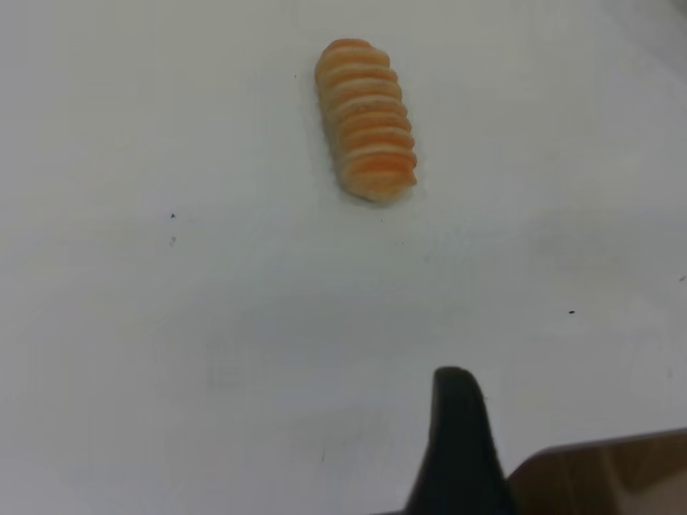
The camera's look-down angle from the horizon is 62°.
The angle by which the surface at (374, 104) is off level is 8°.
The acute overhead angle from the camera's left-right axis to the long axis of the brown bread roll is 78°.
